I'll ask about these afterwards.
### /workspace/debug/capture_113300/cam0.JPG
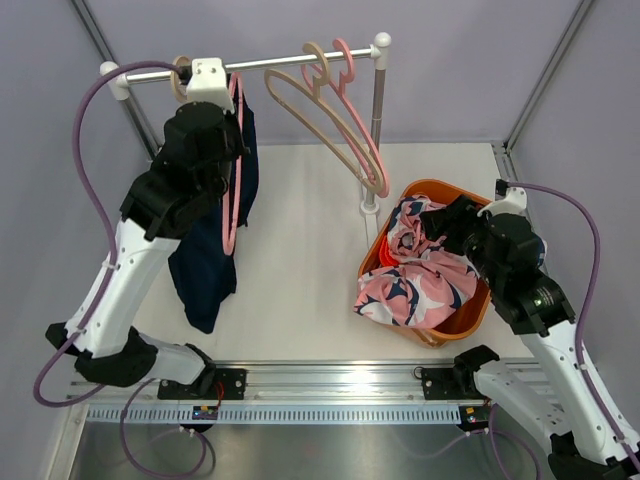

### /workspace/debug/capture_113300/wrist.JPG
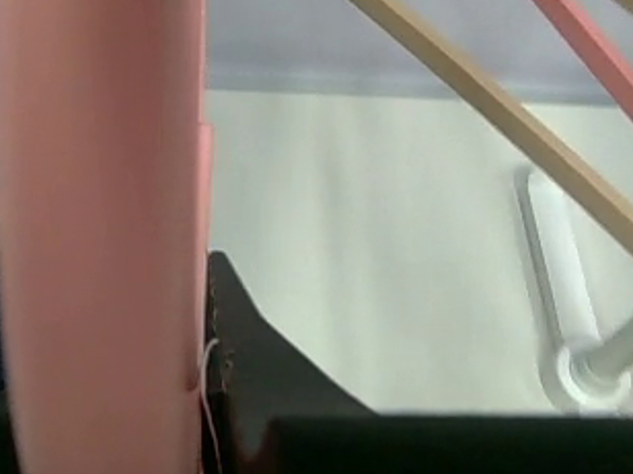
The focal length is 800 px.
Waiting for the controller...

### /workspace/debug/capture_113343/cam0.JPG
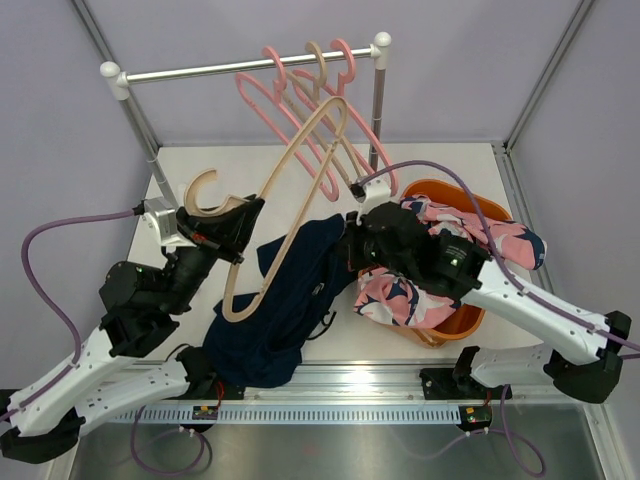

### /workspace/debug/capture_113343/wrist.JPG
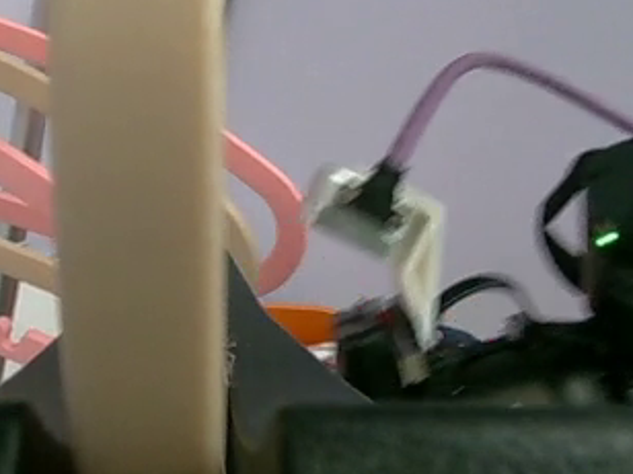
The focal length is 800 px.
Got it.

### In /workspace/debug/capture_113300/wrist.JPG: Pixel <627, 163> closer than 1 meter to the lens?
yes

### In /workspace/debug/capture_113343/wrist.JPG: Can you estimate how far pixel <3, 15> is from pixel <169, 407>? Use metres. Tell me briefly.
That's roughly 0.817 meters.

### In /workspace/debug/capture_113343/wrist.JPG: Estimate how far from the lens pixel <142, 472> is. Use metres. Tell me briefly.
0.064 meters or so.

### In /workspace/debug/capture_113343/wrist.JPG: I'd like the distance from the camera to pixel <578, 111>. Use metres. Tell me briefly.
It's 0.826 meters away.

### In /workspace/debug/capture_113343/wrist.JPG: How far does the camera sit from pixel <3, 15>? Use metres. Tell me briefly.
0.778 meters from the camera.

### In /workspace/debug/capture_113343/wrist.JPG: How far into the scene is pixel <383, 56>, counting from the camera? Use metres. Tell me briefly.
I'd say 0.926 meters.

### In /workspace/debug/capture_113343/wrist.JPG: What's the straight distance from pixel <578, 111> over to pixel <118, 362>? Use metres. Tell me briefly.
Around 0.823 meters, point to point.

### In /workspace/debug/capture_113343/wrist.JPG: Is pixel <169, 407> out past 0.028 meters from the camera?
yes

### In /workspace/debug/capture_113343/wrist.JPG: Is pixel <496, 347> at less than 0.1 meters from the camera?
no

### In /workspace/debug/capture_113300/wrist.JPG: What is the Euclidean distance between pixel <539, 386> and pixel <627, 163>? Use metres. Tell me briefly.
That's roughly 0.244 meters.

